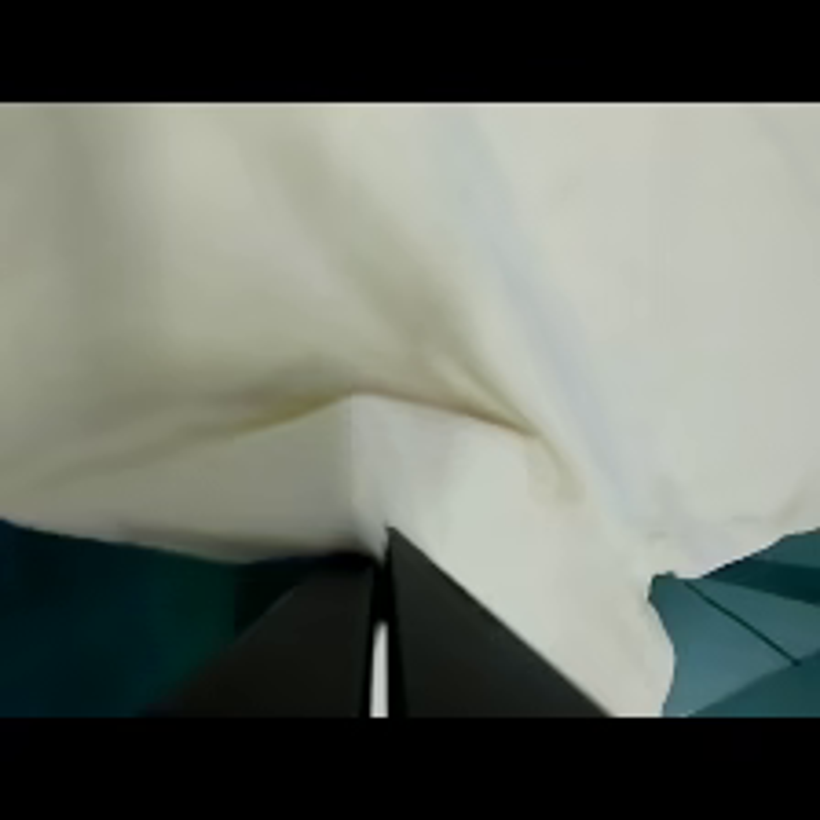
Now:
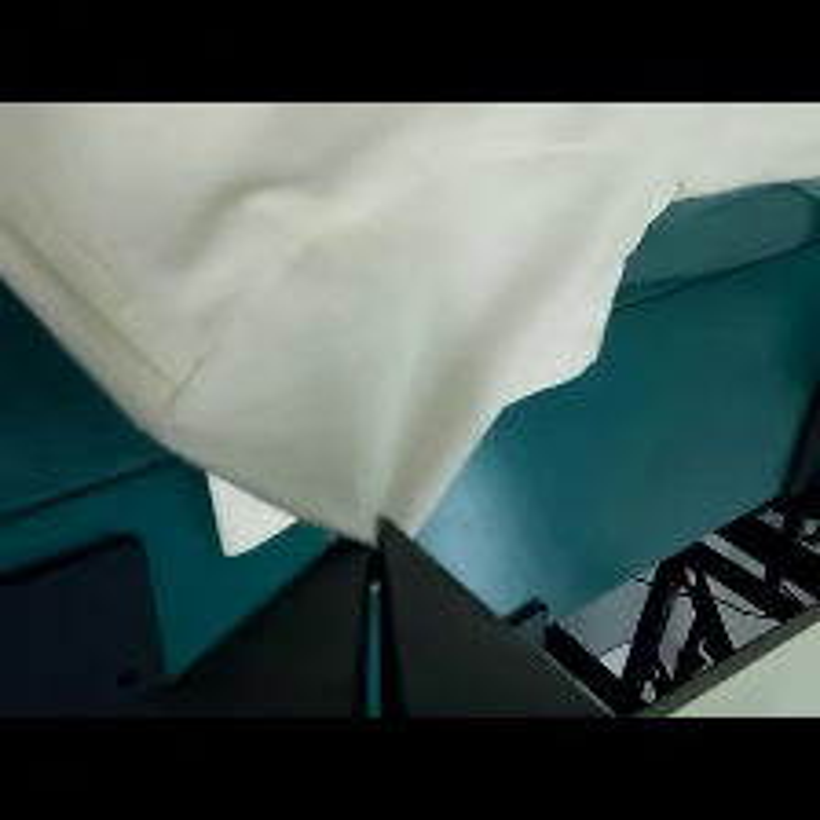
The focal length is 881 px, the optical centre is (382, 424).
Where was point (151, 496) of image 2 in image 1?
out of view
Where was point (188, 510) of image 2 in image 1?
out of view
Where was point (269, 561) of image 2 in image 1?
out of view
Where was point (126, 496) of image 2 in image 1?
out of view
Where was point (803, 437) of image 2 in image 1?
out of view
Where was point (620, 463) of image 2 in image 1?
out of view
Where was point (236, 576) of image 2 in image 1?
out of view
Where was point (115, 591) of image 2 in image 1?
out of view
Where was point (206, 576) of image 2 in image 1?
out of view
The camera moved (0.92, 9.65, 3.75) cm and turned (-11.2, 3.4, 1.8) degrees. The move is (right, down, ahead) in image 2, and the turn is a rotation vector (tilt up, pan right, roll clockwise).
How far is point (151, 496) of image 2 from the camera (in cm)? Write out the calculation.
Match in image 1: out of view, so can't triangulate
Estimated depth: about 28.7 cm
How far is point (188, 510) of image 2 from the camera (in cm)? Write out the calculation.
Match in image 1: out of view, so can't triangulate
Estimated depth: about 29.7 cm
